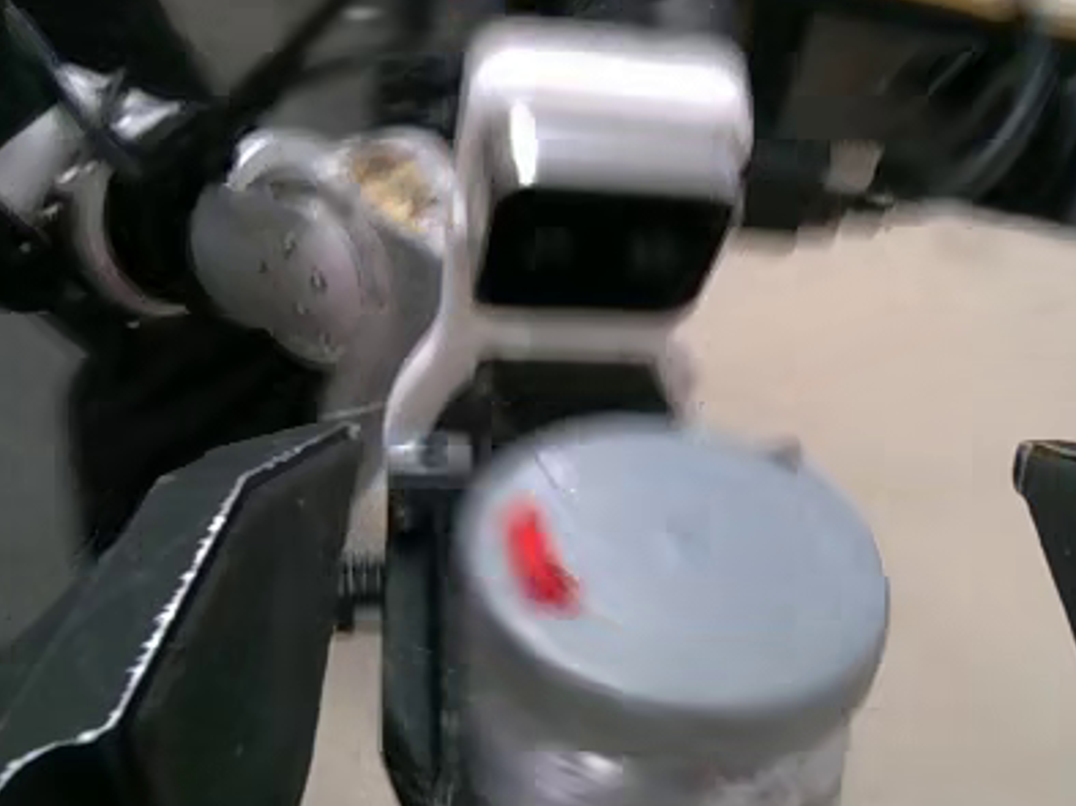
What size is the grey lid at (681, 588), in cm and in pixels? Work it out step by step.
Physical span ≈ 4.6 cm
Edges: (466, 578), (886, 598)
Span in the image = √((886 − 466)² + (598 − 578)²) = 420 px
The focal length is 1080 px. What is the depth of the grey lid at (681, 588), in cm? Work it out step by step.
Depth = focal length × physical span ÷ span in the image = 1080 × 4.6 ÷ 420 = 11.8 cm
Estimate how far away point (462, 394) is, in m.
0.19
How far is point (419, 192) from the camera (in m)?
0.29
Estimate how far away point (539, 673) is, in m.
0.11
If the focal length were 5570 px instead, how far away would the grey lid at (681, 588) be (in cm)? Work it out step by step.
Depth = focal length × physical span ÷ span in the image = 5570 × 4.6 ÷ 420 = 61.0 cm
